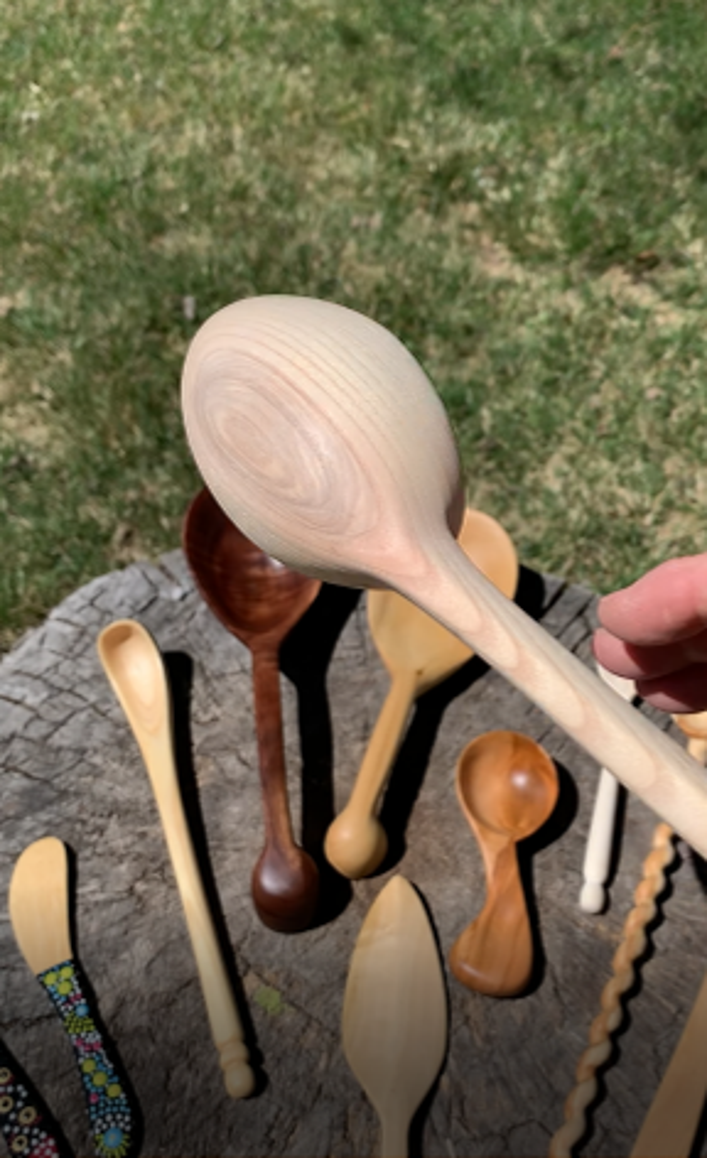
The round-bowled spoon seen at (x=261, y=631) is how far from the wooden utensil seen at (x=158, y=756)?

About 2.4 in

how long is the wooden utensil seen at (x=158, y=756) actually, not in the image

About 7.2 in

Work out how far the wooden utensil seen at (x=158, y=756) is from the camera's viewpoint.

About 22.1 in

Please tell me the depth of the round-bowled spoon seen at (x=261, y=631) as seen from the camera.

About 22.7 in

